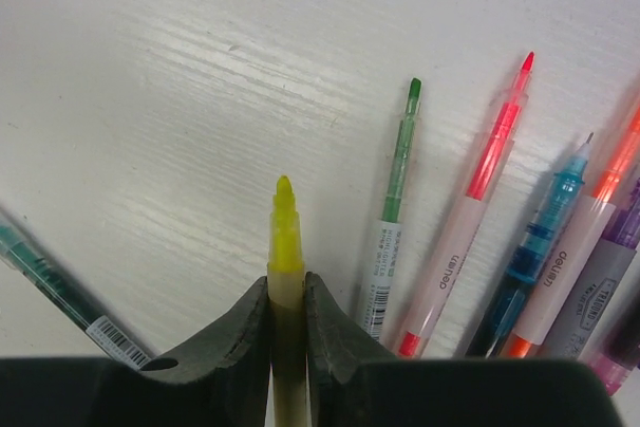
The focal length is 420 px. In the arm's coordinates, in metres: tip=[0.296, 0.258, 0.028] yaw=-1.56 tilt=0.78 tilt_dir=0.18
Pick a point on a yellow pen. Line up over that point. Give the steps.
Yellow pen: at (286, 264)
Spot straight below the gripper: (289, 284)
Offset right in the image ≈ 0.004 m
Offset up in the image ≈ 0.011 m
Image right, in the arm's axes = (cos(yaw), sin(yaw)) = (cos(-1.56), sin(-1.56)) = (0.011, -1.000)
Image up, in the arm's axes = (-sin(yaw), cos(yaw)) = (1.000, 0.011)
Move = offset right × image right + offset up × image up = 0.004 × (0.011, -1.000) + 0.011 × (1.000, 0.011) = (0.011, -0.004) m
Target = tip + move = (0.296, 0.258) + (0.011, -0.004) = (0.307, 0.254) m
Length of the move = √(0.011² + (-0.004)²) = 0.012 m
Lined up before moving (within 0.02 m)? 0.012 < 0.02, so yes
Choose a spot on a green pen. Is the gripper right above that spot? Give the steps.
Green pen: at (380, 265)
Spot straight below the gripper: (289, 284)
Offset right in the image ≈ 0.032 m
Offset up in the image ≈ 0.008 m
Image right, in the arm's axes = (cos(yaw), sin(yaw)) = (cos(-1.56), sin(-1.56)) = (0.011, -1.000)
Image up, in the arm's axes = (-sin(yaw), cos(yaw)) = (1.000, 0.011)
Move = offset right × image right + offset up × image up = 0.032 × (0.011, -1.000) + 0.008 × (1.000, 0.011) = (0.008, -0.032) m
Target = tip + move = (0.296, 0.258) + (0.008, -0.032) = (0.304, 0.226) m
Length of the move = √(0.008² + (-0.032)²) = 0.033 m
Lined up (within 0.02 m)? 0.033 ≥ 0.02, so no
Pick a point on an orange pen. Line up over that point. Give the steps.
Orange pen: at (594, 209)
Spot straight below the gripper: (289, 284)
Offset right in the image ≈ 0.095 m
Offset up in the image ≈ 0.026 m
Image right, in the arm's axes = (cos(yaw), sin(yaw)) = (cos(-1.56), sin(-1.56)) = (0.011, -1.000)
Image up, in the arm's axes = (-sin(yaw), cos(yaw)) = (1.000, 0.011)
Move = offset right × image right + offset up × image up = 0.095 × (0.011, -1.000) + 0.026 × (1.000, 0.011) = (0.027, -0.095) m
Target = tip + move = (0.296, 0.258) + (0.027, -0.095) = (0.323, 0.163) m
Length of the move = √(0.027² + (-0.095)²) = 0.099 m
Lined up before moving (within 0.02 m)? 0.099 ≥ 0.02, so no
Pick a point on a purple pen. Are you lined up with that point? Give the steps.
Purple pen: at (589, 297)
Spot straight below the gripper: (289, 284)
Offset right in the image ≈ 0.096 m
Offset up in the image ≈ -0.001 m
Image right, in the arm's axes = (cos(yaw), sin(yaw)) = (cos(-1.56), sin(-1.56)) = (0.011, -1.000)
Image up, in the arm's axes = (-sin(yaw), cos(yaw)) = (1.000, 0.011)
Move = offset right × image right + offset up × image up = 0.096 × (0.011, -1.000) + (-0.001) × (1.000, 0.011) = (0.000, -0.096) m
Target = tip + move = (0.296, 0.258) + (0.000, -0.096) = (0.296, 0.162) m
Length of the move = √(0.000² + (-0.096)²) = 0.096 m
Lined up (within 0.02 m)? 0.096 ≥ 0.02, so no
